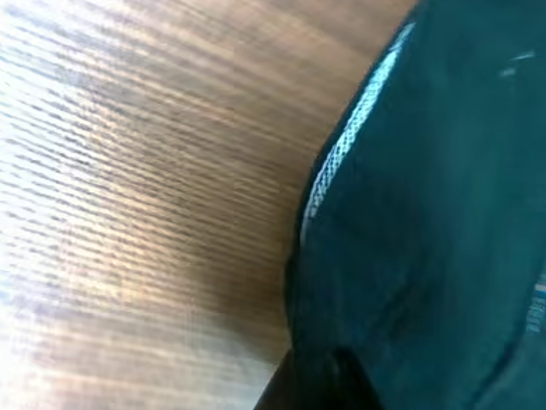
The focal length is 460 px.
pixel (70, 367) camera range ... 12.0 cm
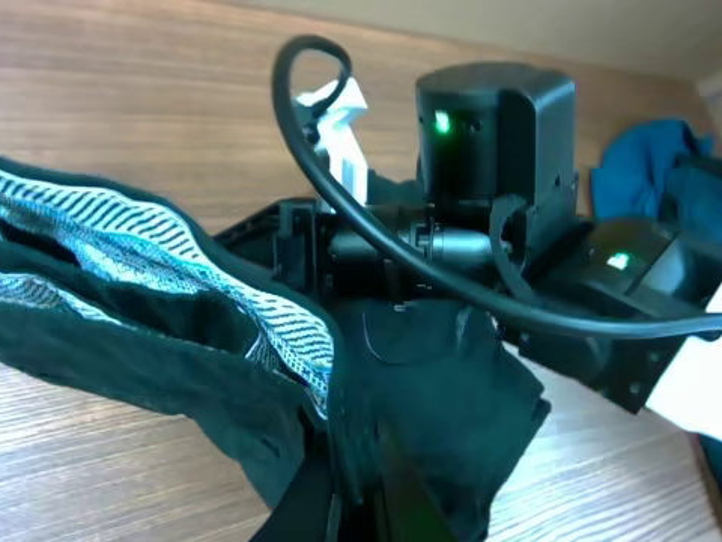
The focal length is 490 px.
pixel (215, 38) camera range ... 46.5 cm
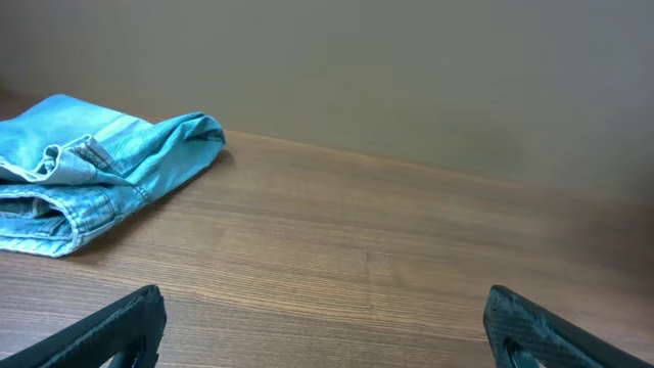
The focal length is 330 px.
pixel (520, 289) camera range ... 38.1 cm
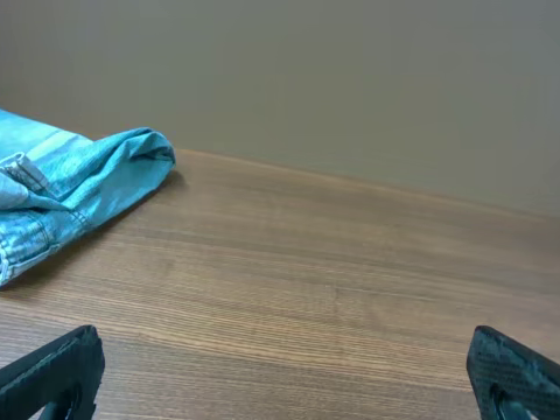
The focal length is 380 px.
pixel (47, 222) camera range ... 32.0 cm
